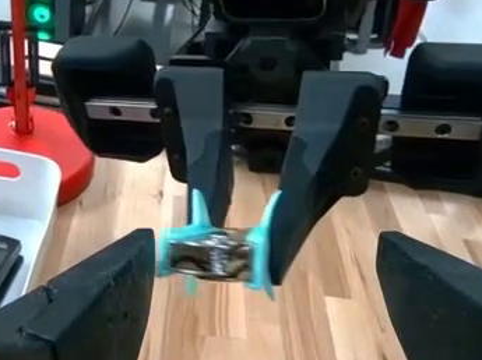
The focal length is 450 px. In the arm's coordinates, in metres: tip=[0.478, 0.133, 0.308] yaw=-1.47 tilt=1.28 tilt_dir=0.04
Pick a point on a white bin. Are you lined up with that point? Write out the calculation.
White bin: at (20, 200)
Spot straight below the gripper: (270, 262)
Gap right in the image ≈ -0.165 m
Gap up in the image ≈ 0.253 m
Image right, in the arm's axes = (cos(yaw), sin(yaw)) = (cos(-1.47), sin(-1.47)) = (0.101, -0.995)
Image up, in the arm's axes = (-sin(yaw), cos(yaw)) = (0.995, 0.101)
Move = gap right × image right + gap up × image up = -0.165 × (0.101, -0.995) + 0.253 × (0.995, 0.101) = (0.235, 0.190) m
New position = tip + move = (0.478, 0.133) + (0.235, 0.190) = (0.713, 0.323) m
Distance to move = √(0.235² + 0.190²) = 0.302 m
Lined up (within 0.02 m)? 0.302 ≥ 0.02, so no
